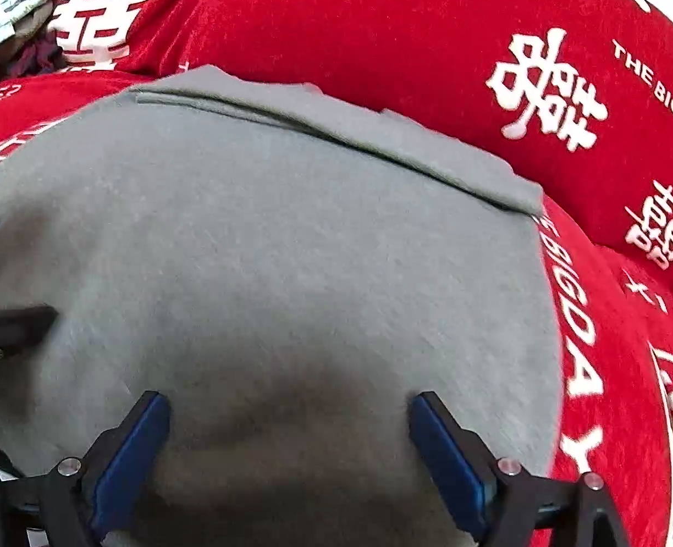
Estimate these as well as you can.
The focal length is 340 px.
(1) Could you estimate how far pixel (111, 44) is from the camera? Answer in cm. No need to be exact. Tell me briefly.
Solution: 46 centimetres from the camera.
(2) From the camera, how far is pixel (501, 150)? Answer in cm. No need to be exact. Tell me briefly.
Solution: It's 45 centimetres away.
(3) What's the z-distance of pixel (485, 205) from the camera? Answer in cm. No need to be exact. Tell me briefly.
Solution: I'd estimate 24 centimetres.
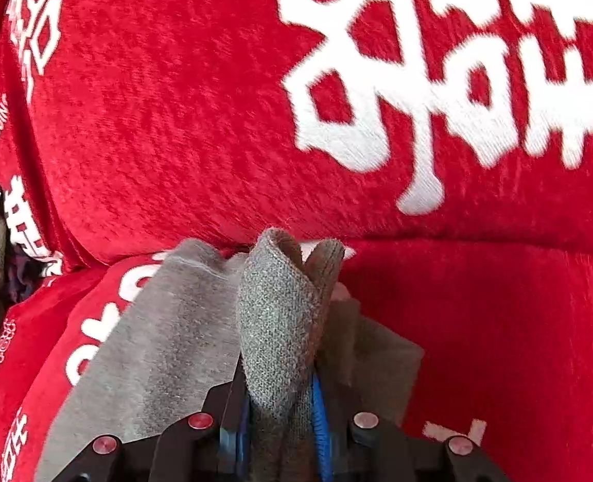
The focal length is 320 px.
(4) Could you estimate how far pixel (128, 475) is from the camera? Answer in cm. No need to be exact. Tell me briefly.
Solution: 5 centimetres from the camera.
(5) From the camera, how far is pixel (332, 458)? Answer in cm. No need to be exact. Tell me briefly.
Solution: It's 6 centimetres away.
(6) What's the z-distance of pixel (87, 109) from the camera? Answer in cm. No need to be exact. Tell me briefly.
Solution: I'd estimate 24 centimetres.
